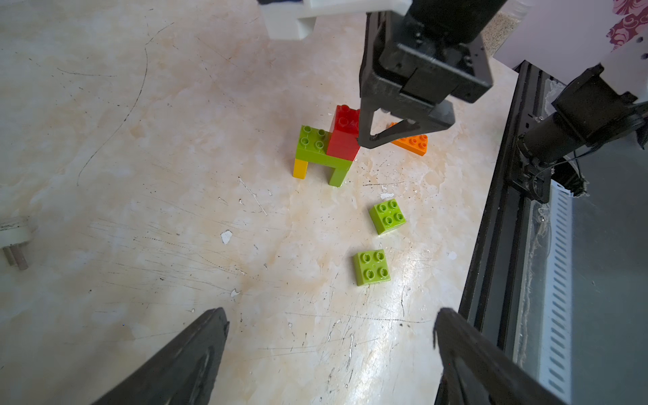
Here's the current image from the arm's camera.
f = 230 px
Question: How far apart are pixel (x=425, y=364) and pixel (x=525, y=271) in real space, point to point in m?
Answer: 0.19 m

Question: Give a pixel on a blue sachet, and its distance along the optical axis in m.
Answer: No blue sachet visible

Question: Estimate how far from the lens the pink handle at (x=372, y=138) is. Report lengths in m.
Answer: Pink handle not found

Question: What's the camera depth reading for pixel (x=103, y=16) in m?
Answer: 0.34 m

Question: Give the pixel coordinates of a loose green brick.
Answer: (x=387, y=216)

